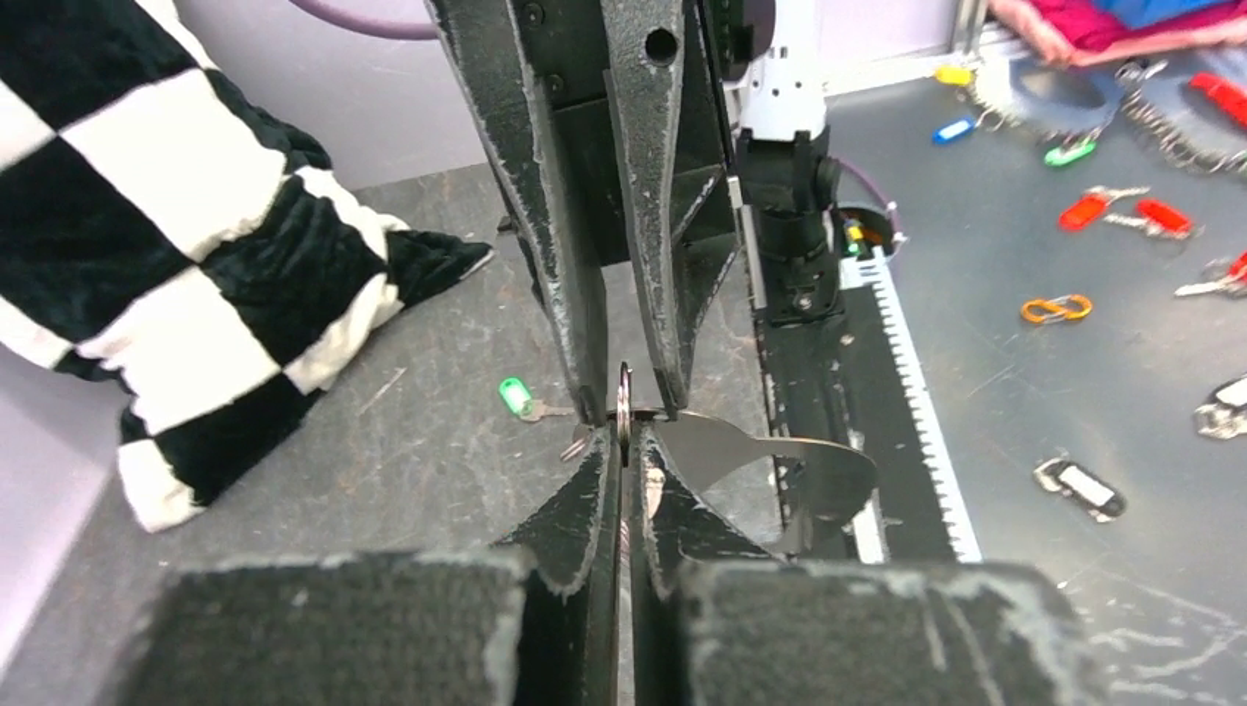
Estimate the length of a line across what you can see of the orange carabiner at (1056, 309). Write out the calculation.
True size ~ 5.6 cm
Edges: (1021, 314), (1091, 305)
Size in pixels = sqrt((1091 - 1021)**2 + (314 - 305)**2) = 71 px
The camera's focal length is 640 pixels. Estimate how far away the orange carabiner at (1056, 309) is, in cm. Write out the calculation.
Distance from the camera = focal length * true size / size in pixels = 640 * 5.6 / 71 = 50.5 cm
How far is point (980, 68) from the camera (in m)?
0.75
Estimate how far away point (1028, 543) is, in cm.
43.6
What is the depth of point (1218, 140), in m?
0.60
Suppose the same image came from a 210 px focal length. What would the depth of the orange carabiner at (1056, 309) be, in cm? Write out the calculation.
Distance from the camera = focal length * true size / size in pixels = 210 * 5.6 / 71 = 16.6 cm
